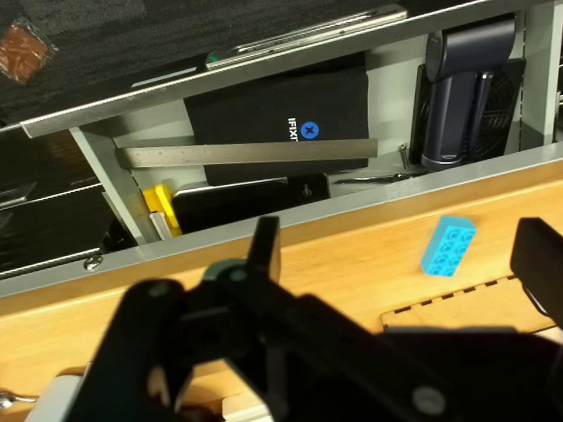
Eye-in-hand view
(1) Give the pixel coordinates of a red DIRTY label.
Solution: not visible
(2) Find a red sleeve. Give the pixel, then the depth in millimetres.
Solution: can't see any red sleeve
